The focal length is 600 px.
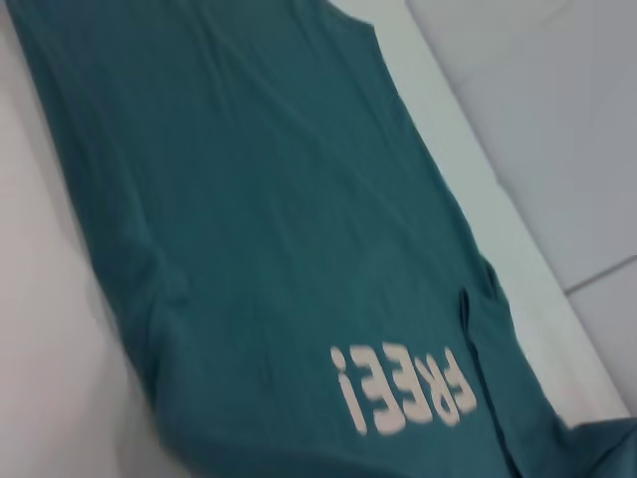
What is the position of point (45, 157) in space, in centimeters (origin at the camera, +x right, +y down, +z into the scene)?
(-12.3, -3.9, 28.3)

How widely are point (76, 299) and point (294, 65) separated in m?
0.370

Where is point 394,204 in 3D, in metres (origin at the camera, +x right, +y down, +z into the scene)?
(0.077, -0.036, 0.564)

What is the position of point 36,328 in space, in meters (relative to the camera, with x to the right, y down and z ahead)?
(-0.106, 0.033, 0.235)

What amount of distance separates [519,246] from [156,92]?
614 millimetres

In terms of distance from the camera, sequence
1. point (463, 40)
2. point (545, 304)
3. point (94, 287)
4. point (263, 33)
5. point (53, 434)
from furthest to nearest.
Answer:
point (463, 40) > point (545, 304) > point (263, 33) > point (94, 287) > point (53, 434)

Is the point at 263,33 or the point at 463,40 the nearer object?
the point at 263,33

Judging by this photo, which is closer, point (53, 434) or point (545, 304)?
point (53, 434)

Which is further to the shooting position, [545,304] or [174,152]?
[545,304]

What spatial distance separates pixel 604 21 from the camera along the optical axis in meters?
0.911

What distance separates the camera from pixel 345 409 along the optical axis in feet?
1.135

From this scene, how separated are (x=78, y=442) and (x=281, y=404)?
0.362 feet

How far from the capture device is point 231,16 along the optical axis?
1.689 ft

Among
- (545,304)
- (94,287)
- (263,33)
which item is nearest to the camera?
(94,287)

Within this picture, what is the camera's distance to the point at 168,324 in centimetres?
27.6

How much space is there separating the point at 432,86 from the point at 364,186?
0.491m

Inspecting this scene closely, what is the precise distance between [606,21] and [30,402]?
95.7cm

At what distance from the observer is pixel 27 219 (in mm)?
258

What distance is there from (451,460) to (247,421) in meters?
0.184

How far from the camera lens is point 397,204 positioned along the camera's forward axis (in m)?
0.571

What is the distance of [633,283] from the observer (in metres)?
0.848

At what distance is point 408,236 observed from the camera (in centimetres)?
55.0

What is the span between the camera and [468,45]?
40.97 inches
